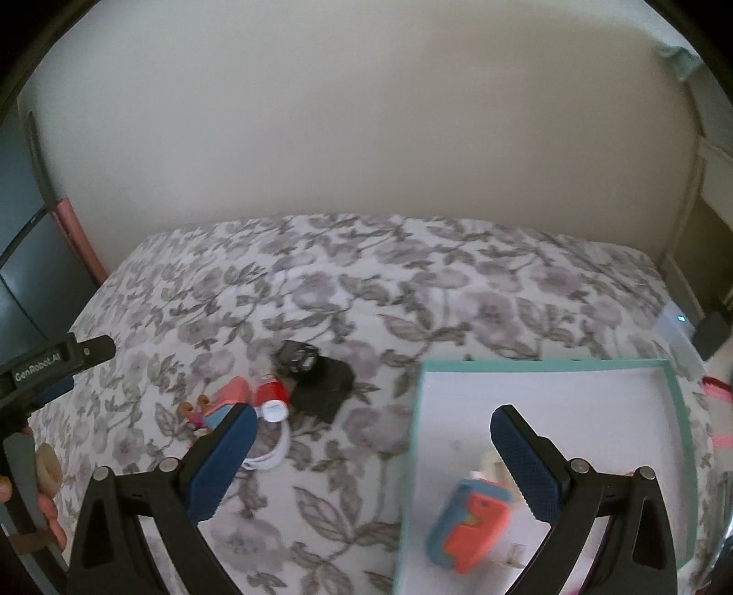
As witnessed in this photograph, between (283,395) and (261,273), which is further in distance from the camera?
(261,273)

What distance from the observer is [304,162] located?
0.448 metres

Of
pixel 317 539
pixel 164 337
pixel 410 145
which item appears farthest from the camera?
pixel 410 145

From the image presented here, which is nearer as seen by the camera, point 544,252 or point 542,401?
point 542,401

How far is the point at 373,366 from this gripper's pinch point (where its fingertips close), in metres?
0.141

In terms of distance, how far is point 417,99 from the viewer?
1.066ft

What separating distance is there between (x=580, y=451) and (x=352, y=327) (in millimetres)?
262

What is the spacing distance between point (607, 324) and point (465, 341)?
0.629 feet

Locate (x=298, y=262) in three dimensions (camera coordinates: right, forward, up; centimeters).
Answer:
(-10.7, 40.0, 9.0)

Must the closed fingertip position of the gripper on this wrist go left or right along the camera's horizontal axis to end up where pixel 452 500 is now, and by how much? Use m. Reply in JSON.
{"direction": "right", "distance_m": 0.048}

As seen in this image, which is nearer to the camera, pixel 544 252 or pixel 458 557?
pixel 458 557

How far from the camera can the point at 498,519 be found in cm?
12.2

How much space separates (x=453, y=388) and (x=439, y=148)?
0.365 meters

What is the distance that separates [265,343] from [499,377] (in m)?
0.248

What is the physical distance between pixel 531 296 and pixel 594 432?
6.89 inches

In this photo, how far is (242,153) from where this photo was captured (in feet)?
1.484

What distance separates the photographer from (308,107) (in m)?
0.367

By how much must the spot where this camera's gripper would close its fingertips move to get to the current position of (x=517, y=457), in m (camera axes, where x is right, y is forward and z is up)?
(0.049, -0.049, -0.010)

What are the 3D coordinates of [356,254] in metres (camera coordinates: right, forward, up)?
(-0.021, 0.388, 0.096)

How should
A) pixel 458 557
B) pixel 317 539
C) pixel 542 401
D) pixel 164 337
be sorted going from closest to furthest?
pixel 458 557 < pixel 317 539 < pixel 542 401 < pixel 164 337

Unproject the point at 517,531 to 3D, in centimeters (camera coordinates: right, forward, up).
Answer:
(11.1, 14.8, -15.8)

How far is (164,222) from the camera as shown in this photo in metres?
0.633

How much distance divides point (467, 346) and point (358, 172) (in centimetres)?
35.3

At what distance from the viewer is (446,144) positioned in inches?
14.55

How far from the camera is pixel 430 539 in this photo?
0.471 ft

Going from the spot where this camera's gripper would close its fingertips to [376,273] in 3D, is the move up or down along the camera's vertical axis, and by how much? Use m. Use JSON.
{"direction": "up", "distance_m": 0.100}

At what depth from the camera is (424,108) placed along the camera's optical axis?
0.334 m
